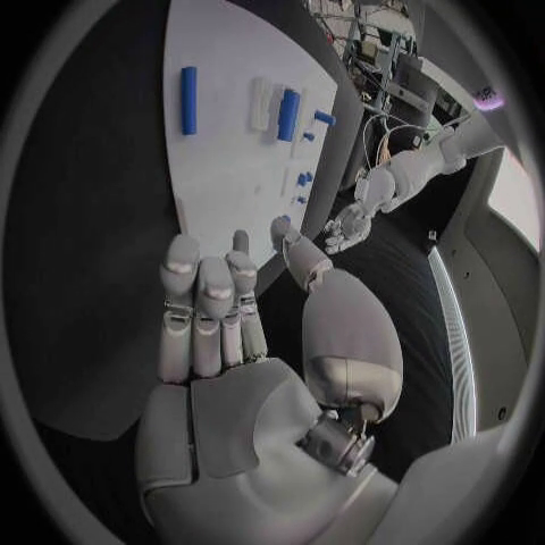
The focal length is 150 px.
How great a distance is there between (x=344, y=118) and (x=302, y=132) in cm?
28.7

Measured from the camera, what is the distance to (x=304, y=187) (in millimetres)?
387

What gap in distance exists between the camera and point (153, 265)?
0.162m

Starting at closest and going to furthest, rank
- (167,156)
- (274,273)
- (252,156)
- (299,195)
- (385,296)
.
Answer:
1. (167,156)
2. (252,156)
3. (299,195)
4. (274,273)
5. (385,296)

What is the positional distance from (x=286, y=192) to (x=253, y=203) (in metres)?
0.108

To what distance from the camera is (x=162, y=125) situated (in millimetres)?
97

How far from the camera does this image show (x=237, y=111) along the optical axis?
0.143m

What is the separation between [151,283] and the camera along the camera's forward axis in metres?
0.169

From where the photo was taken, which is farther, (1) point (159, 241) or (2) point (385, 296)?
(2) point (385, 296)

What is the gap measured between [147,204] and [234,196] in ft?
0.400

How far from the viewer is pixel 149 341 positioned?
0.201 m

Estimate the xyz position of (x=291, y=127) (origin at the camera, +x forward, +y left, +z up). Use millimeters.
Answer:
(180, -32, 165)

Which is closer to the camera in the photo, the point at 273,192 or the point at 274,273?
the point at 273,192

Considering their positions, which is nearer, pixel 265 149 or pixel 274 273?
pixel 265 149

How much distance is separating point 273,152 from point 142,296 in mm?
266

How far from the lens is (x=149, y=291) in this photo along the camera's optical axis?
0.559ft

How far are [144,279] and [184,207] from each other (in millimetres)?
92

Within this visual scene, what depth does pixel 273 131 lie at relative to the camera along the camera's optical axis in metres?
0.200

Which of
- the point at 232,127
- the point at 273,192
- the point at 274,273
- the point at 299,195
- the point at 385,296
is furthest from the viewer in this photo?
the point at 385,296

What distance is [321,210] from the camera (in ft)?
2.156

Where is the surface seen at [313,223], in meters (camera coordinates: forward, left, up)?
(0.649, -0.202, 0.173)

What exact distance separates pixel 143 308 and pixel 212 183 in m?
0.169

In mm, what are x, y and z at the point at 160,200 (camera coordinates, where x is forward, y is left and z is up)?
(134, 116, 62)
